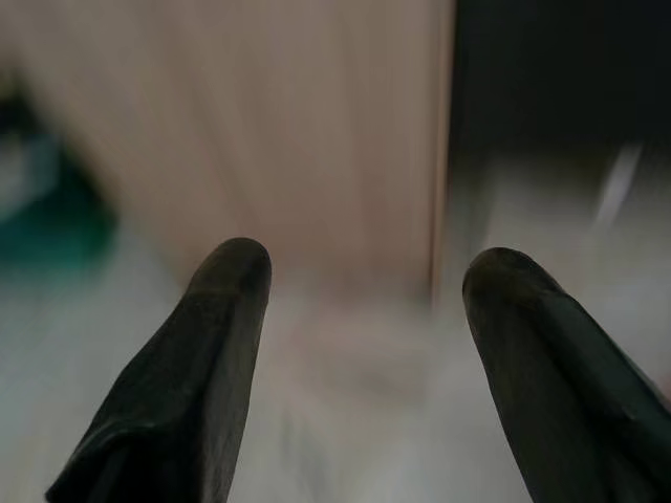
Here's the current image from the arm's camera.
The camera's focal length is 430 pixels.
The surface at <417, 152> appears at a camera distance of 599 millimeters.
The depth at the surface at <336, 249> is 819 millimeters.
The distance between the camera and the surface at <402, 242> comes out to 777 millimeters.
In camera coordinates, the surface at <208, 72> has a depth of 546 millimeters.
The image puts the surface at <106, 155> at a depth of 757 millimeters.
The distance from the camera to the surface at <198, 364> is 59 millimeters.
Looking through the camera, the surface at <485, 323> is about 96 millimeters away.
